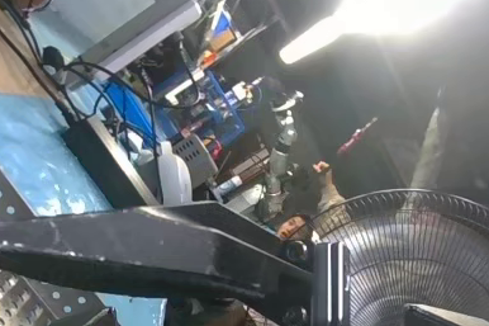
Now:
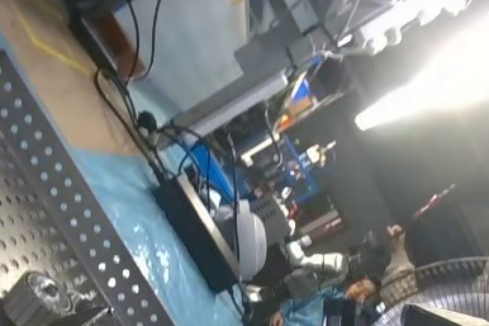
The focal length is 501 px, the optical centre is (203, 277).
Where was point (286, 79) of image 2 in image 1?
[200, 8]
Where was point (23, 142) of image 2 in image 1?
out of view
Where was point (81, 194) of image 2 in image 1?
out of view
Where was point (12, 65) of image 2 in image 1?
out of view
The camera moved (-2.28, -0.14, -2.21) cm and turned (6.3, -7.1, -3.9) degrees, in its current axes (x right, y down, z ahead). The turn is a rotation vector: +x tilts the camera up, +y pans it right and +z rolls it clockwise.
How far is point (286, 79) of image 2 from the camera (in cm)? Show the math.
Same point in image 1: (200, 8)
Lens distortion: small
Without the rotation = (200, 8) rotated by (-6.3, 7.1, 3.9) degrees = (277, 76)
Shift in x = 277 - 286 = -9 px, too small to triangulate
Depth by eye ≈ 93.1 cm
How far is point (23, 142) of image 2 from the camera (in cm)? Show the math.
Same point in image 1: out of view, so can't triangulate
Depth by eye ≈ 40.5 cm
